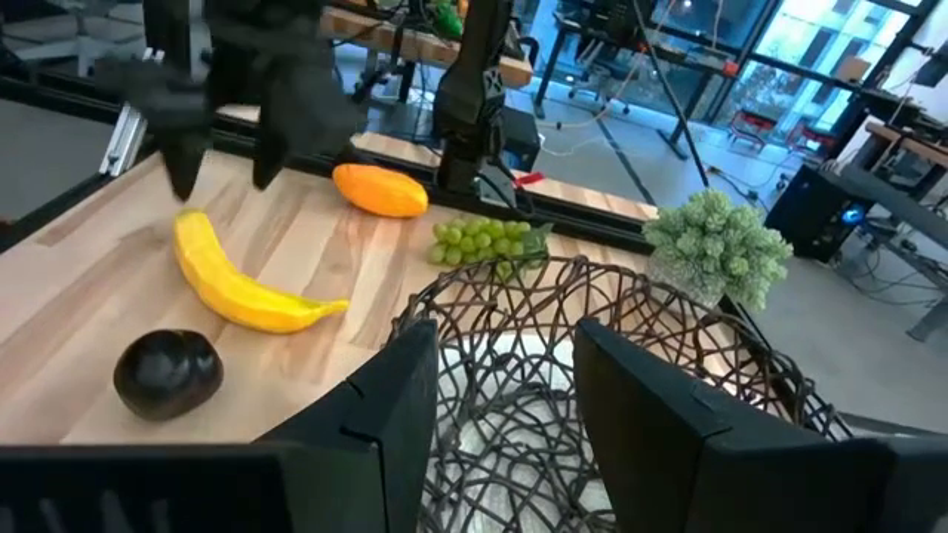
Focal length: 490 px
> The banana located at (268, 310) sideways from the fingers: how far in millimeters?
Left by 170mm
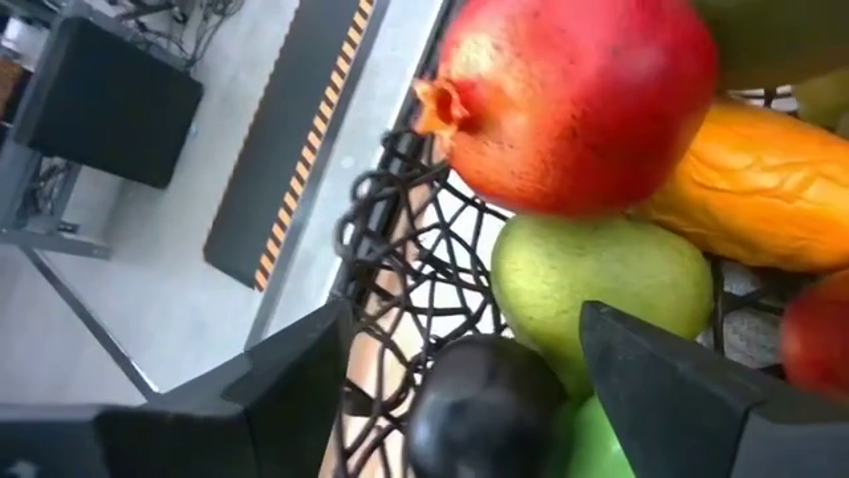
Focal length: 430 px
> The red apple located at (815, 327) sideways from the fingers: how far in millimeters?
Right by 89mm
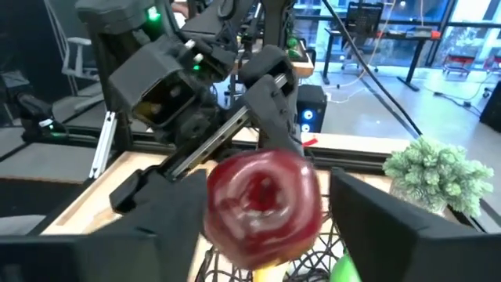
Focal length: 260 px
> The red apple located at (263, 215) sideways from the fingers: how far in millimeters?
Left by 3mm
